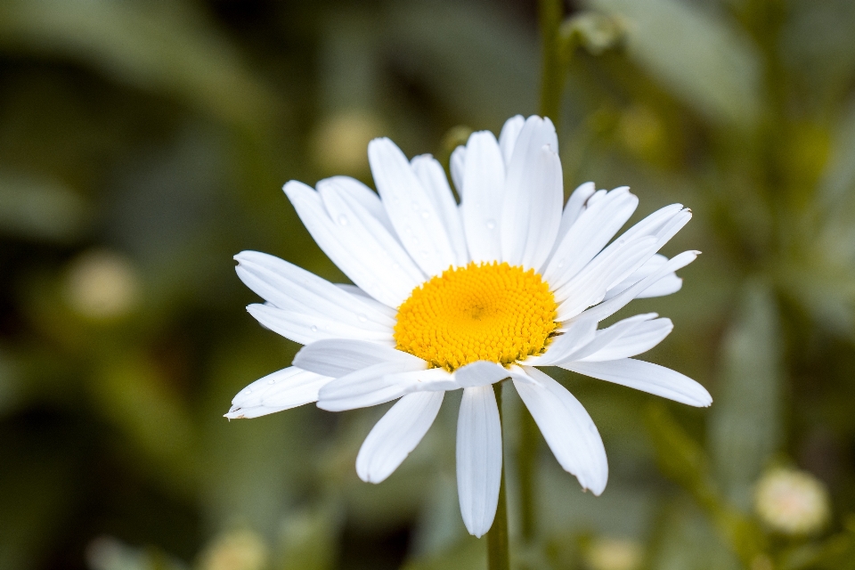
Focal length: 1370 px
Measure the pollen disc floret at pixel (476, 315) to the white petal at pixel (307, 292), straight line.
Approx. 0.023 m.
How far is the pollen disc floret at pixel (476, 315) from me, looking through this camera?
Approx. 0.184 m.
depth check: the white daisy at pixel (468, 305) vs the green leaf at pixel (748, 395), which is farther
The green leaf.
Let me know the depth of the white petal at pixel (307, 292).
Approx. 0.185 m.
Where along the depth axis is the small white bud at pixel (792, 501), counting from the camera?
Approx. 0.226 m.
